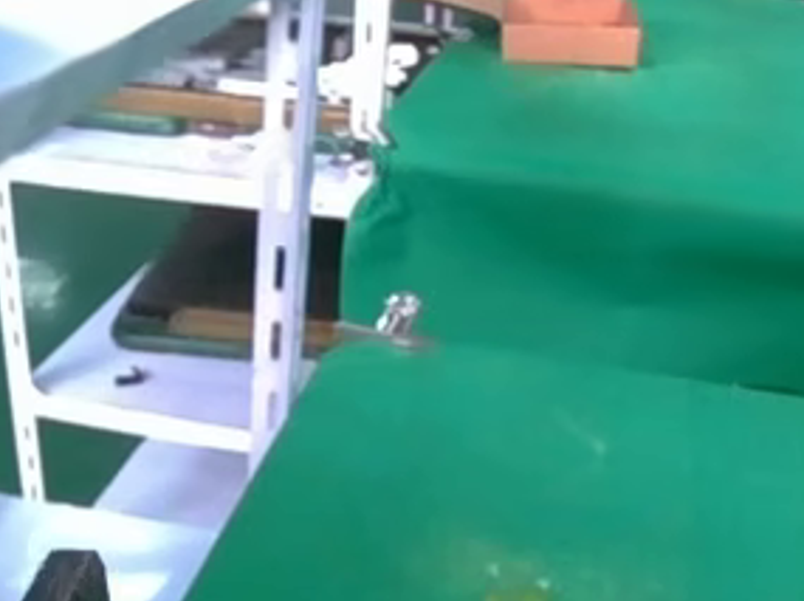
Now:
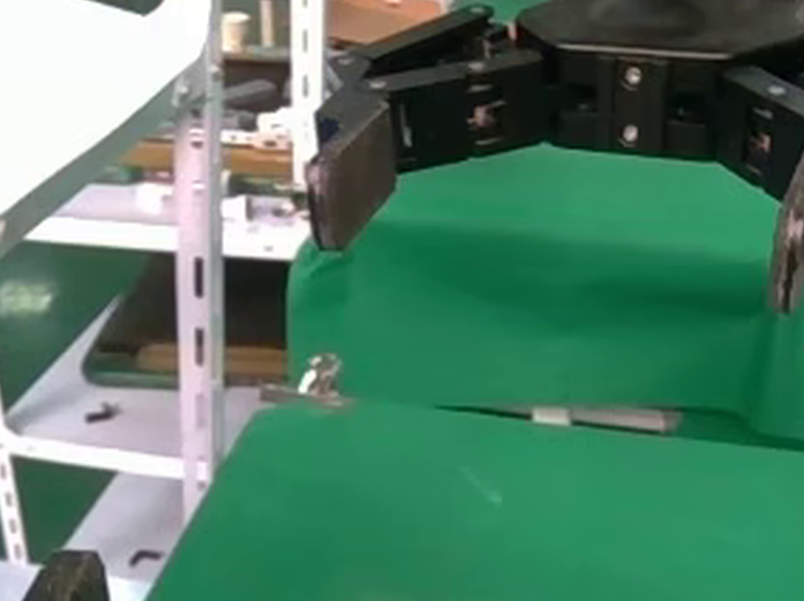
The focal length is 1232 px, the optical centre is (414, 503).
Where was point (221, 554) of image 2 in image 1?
[301, 492]
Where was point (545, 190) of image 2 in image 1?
[615, 149]
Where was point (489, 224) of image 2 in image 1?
[561, 180]
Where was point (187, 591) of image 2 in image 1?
[265, 530]
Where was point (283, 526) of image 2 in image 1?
[369, 464]
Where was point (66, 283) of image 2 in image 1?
[90, 254]
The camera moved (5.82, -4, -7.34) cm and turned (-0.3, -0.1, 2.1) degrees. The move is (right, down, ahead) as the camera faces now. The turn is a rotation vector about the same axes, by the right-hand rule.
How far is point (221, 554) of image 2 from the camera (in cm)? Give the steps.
Same point in image 1: (301, 492)
Lens distortion: small
Corrected for the turn = (301, 492) rotated by (0.3, 0.1, -2.1) degrees = (303, 490)
Shift in x = 303 - 221 = 82 px
Pixels from centre = 303 - 414 = -111 px
Depth = (focal length · move right - pixels from centre · move ahead) / shift = (1232 · 5.82 - (-111) · (-7.34)) / 82 = (7170.24 - 814.74) / 82 = 6355.5 / 82 = 77.5 cm
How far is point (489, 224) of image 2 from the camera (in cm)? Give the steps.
Same point in image 1: (561, 180)
Lens distortion: small
Corrected for the turn = (561, 180) rotated by (0.3, 0.1, -2.1) degrees = (551, 168)
Shift in x = 551 - 489 = 62 px
Pixels from centre = 551 - 414 = 137 px
Depth = (focal length · move right - pixels from centre · move ahead) / shift = (1232 · 5.82 - 137 · (-7.34)) / 62 = (7170.24 - (-1005.58)) / 62 = 8175.82 / 62 = 131.9 cm
